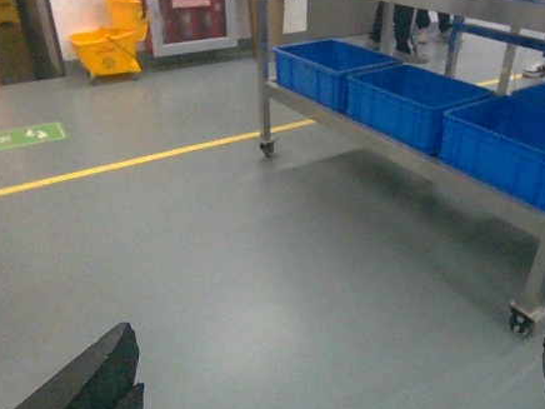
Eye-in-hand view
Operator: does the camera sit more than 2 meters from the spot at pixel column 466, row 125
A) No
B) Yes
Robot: A
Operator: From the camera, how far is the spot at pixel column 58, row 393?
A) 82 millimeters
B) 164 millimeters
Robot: A
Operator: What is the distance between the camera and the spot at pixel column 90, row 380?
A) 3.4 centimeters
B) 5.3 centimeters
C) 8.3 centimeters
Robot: C
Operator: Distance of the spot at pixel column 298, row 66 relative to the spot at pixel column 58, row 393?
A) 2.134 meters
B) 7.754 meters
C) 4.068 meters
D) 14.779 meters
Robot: A
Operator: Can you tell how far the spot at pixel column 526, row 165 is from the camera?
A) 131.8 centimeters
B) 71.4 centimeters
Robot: A
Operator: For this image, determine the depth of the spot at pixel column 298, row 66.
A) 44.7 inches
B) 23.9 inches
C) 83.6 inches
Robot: C
